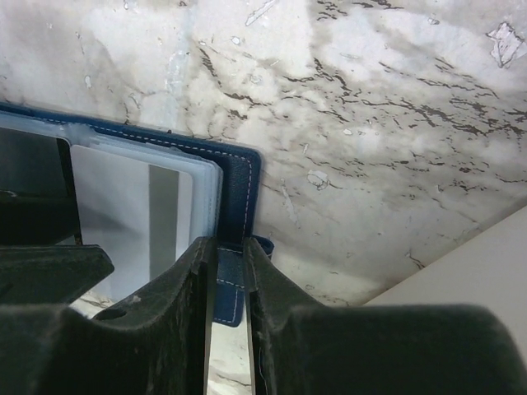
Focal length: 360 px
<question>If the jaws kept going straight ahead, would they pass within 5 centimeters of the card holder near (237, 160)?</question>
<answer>Yes.</answer>
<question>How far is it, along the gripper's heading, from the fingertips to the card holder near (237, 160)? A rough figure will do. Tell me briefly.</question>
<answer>About 2 centimeters, forward only.</answer>
